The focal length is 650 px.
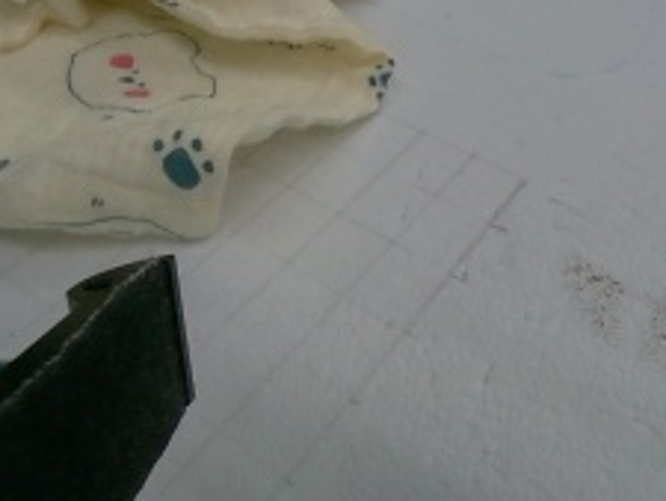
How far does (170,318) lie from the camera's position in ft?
0.302

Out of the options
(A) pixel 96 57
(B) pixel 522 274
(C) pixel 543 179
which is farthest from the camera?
(A) pixel 96 57

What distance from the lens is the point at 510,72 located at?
0.797ft

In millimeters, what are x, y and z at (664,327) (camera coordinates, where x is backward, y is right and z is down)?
(-165, 91, 21)

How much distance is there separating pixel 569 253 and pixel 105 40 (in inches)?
7.54

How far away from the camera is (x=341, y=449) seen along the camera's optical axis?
0.485 ft

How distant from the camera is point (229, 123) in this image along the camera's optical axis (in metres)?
0.193

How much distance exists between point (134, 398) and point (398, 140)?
0.503 ft

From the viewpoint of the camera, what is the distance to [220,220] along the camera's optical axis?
0.641 feet

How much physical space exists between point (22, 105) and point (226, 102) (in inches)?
2.66

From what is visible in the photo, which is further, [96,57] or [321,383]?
[96,57]

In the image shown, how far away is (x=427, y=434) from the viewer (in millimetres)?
149

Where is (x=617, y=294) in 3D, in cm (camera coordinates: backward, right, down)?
(-17.3, 8.0, 1.3)

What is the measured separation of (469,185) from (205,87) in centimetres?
10.3

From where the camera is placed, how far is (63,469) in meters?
0.069

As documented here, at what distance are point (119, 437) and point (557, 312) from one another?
12.5cm

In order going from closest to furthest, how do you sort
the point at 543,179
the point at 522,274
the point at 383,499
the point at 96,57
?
the point at 383,499 → the point at 522,274 → the point at 543,179 → the point at 96,57

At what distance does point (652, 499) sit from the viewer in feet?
0.445

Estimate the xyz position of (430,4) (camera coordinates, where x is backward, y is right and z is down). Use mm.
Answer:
(-276, 43, -106)

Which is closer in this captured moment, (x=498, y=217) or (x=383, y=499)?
(x=383, y=499)

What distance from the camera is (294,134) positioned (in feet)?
0.722

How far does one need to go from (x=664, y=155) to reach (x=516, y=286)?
0.084 metres

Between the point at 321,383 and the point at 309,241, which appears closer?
the point at 321,383
